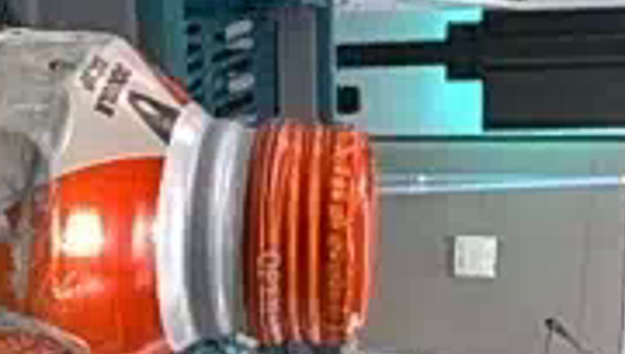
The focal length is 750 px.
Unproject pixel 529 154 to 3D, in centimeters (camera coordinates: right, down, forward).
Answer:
(63.8, -6.4, 223.1)

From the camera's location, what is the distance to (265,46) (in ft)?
1.76

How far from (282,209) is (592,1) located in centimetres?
145.6

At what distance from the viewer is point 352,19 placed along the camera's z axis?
226.0 cm

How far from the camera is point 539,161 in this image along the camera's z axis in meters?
2.23

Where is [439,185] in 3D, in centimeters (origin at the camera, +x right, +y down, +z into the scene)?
(38.4, 2.9, 229.5)

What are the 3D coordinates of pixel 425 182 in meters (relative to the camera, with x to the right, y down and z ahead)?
(0.342, 0.018, 2.297)

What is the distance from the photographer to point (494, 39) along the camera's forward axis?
1445mm

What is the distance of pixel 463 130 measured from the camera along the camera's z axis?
2284 millimetres

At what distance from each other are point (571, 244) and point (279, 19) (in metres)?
1.91

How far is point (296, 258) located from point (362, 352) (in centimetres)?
234.2

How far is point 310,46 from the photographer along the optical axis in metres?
0.53

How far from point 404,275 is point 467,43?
3.499 ft

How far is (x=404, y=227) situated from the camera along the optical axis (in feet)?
7.67

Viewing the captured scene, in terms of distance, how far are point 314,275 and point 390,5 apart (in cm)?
130.5

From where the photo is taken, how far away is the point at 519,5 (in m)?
1.46

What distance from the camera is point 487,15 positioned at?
1469mm
